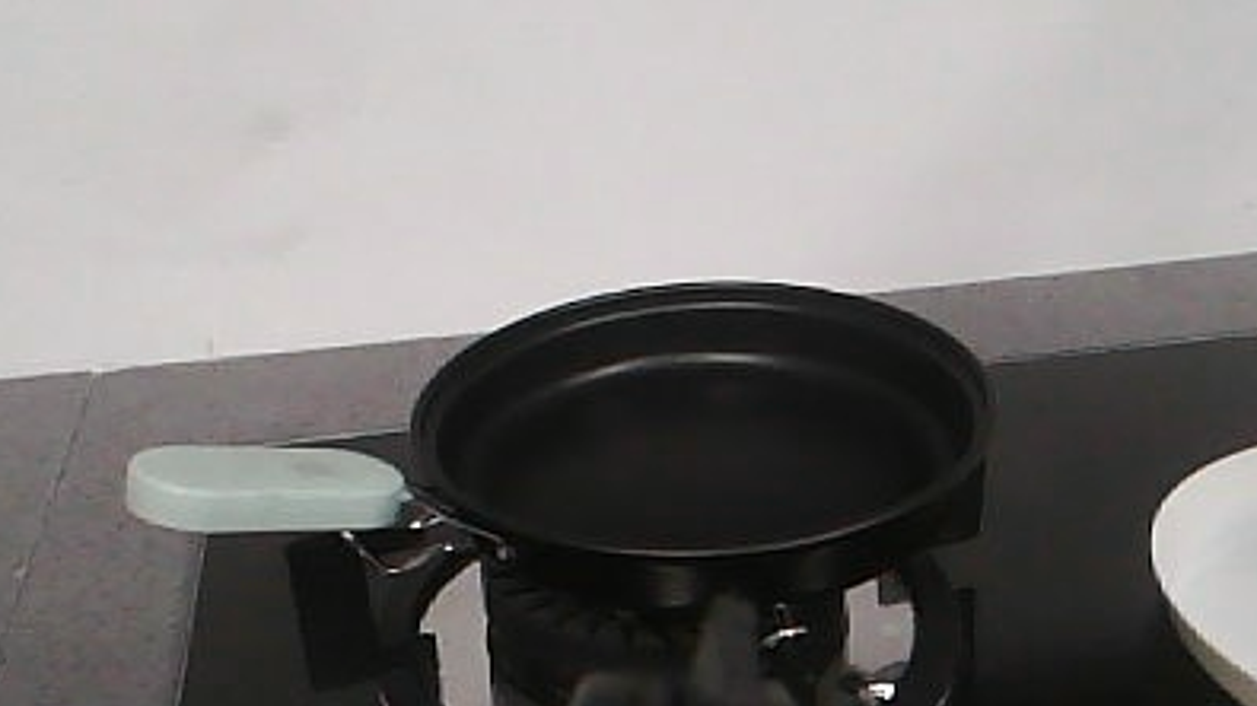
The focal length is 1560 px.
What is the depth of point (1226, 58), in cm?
72.7
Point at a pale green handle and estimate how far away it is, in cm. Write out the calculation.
Position in the image: (176, 488)
Endpoints: (125, 489), (405, 489)
Span in the image = 405 − 125 = 280 px
Real span ≈ 6.5 cm
Depth = focal length × real span / span in the image = 1560 × 6.5 / 280 = 36.2 cm
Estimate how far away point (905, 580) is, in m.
0.49
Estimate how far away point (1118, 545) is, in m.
0.54
